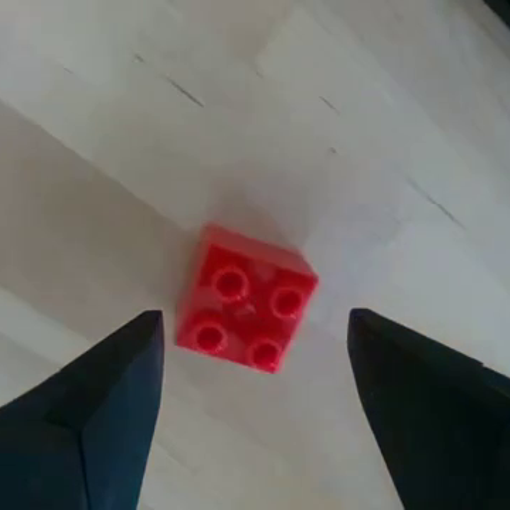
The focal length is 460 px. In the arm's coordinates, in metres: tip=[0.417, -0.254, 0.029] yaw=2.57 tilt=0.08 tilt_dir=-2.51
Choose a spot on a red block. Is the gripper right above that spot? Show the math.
Red block: at (245, 315)
Where the gripper would land: (258, 302)
Error right in the image ≈ -0.004 m
Error up in the image ≈ -0.004 m
Image right, in the arm's axes = (cos(yaw), sin(yaw)) = (cos(2.57), sin(2.57)) = (-0.841, 0.541)
Image up, in the arm's axes = (-sin(yaw), cos(yaw)) = (-0.541, -0.841)
Move = error right · image right + error up · image up = -0.004 · (-0.841, 0.541) + (-0.004) · (-0.541, -0.841) = (0.006, 0.001) m
Target = tip + move = (0.417, -0.254) + (0.006, 0.001) = (0.423, -0.253) m
Length of the move = √(0.006² + 0.001²) = 0.006 m
Lined up (within 0.02 m)? 0.006 < 0.02, so yes
